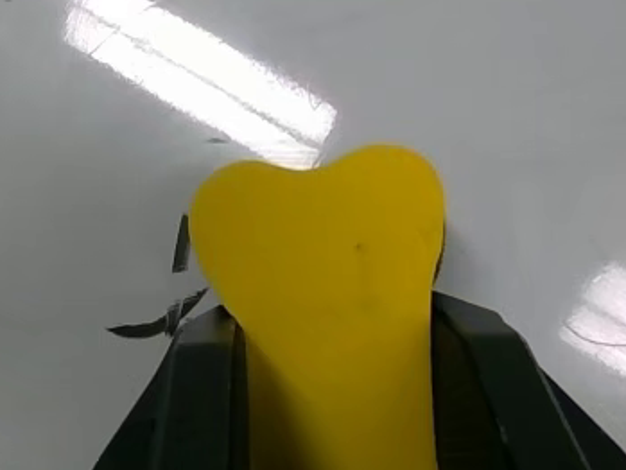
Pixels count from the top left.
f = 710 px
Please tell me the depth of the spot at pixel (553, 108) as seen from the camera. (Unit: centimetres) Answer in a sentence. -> Along the camera's viewing axis, the spot at pixel (553, 108) is 11.6 centimetres out.
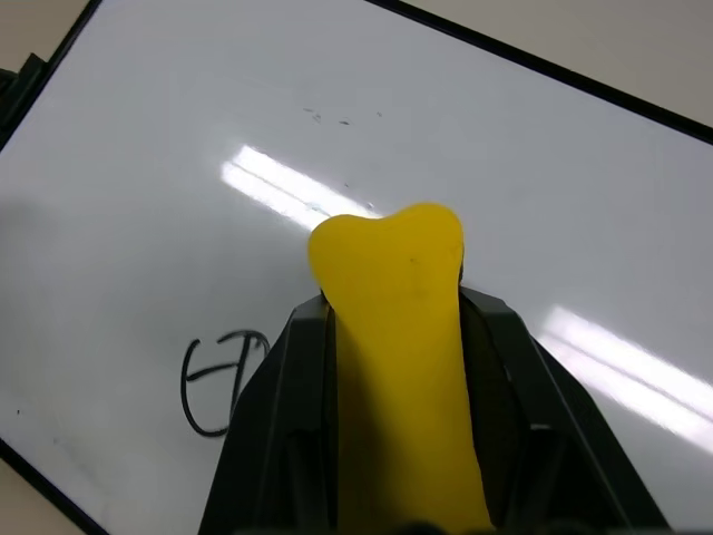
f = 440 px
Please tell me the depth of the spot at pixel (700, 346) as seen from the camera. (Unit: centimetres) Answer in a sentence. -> Along the camera's viewing axis, the spot at pixel (700, 346) is 12.2 centimetres out.
